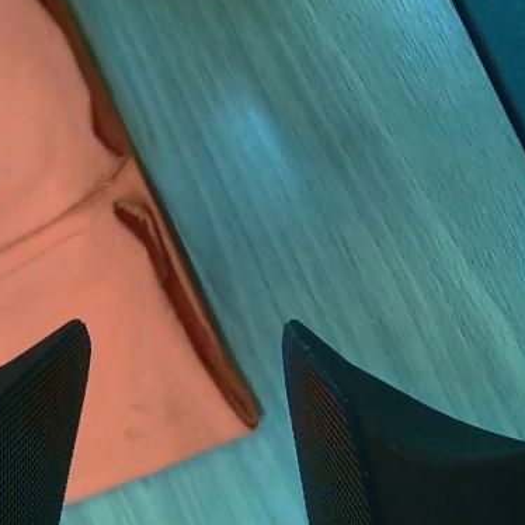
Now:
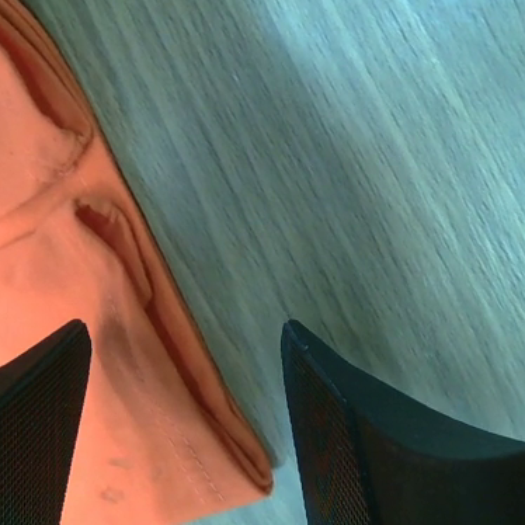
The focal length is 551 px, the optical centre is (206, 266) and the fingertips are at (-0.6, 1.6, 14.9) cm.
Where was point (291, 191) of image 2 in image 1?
[273, 200]
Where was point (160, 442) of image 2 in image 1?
[172, 389]
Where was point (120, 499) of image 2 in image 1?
[139, 437]
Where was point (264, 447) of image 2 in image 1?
[252, 396]
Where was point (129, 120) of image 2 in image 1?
[156, 148]
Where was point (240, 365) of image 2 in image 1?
[235, 331]
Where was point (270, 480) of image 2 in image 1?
[255, 420]
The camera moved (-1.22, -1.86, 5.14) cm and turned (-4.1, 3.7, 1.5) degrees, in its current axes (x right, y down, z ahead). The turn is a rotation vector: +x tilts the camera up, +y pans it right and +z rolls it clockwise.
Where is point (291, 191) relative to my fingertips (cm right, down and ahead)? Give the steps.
Match in image 1: (273, 200)
Lens distortion: small
Corrected for the turn = (273, 200) rotated by (4.1, -3.7, -1.5) degrees = (235, 159)
Shift in x = 235 - 291 = -56 px
Pixels from centre = 235 - 206 = 29 px
Depth = (focal length × move right - pixels from centre × move ahead) / shift = (551 × (-1.22) - 29 × 5.14) / (-56) = (-672.22 - 149.06) / (-56) = -821.28 / (-56) = 14.7 cm
Right of the camera = (x - centre x) × depth / focal length = (291 - 206) × 14.7 / 551 = 2.3 cm
Down from the camera = (y - centre y) × depth / focal length = (191 - 266) × 14.7 / 551 = -2.0 cm
Offset = (right, down, depth) - fingertips = (2.3, -2.0, 14.7) - (-0.6, 1.6, 14.9) = (2.9, -3.6, -0.2) cm
Would closing now pinch that exact spot? no
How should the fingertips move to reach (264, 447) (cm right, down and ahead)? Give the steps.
Match in image 1: (252, 396)
Lens distortion: small
Corrected for the turn = (252, 396) rotated by (4.1, -3.7, -1.5) degrees = (219, 354)
Shift in y = 354 - 447 = -93 px
Pixels from centre = 354 - 266 = 88 px
Depth = (focal length × move down - pixels from centre × move ahead) / shift = (551 × (-1.86) - 88 × 5.14) / (-93) = (-1024.86 - 452.32) / (-93) = -1477.18 / (-93) = 15.9 cm
Right of the camera = (x - centre x) × depth / focal length = (264 - 206) × 15.9 / 551 = 1.7 cm
Down from the camera = (y - centre y) × depth / focal length = (447 - 266) × 15.9 / 551 = 5.2 cm
Offset = (right, down, depth) - fingertips = (1.7, 5.2, 15.9) - (-0.6, 1.6, 14.9) = (2.3, 3.6, 1.0) cm
Would closing now pinch that exact spot? no
